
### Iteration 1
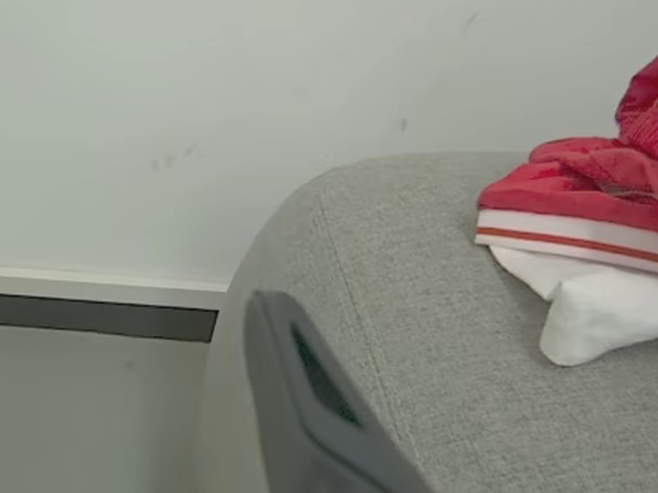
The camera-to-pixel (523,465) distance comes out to 29 cm.

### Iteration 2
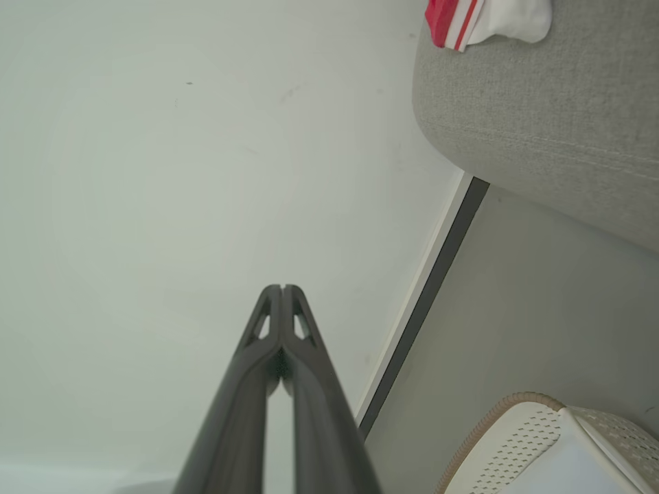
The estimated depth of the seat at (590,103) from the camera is 19 cm.
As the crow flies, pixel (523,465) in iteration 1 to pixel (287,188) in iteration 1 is 50 cm.
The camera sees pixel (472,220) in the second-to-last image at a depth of 42 cm.
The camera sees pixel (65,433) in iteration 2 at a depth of 74 cm.
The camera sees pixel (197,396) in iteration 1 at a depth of 77 cm.
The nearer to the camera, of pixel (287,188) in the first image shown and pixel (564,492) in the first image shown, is pixel (564,492) in the first image shown.
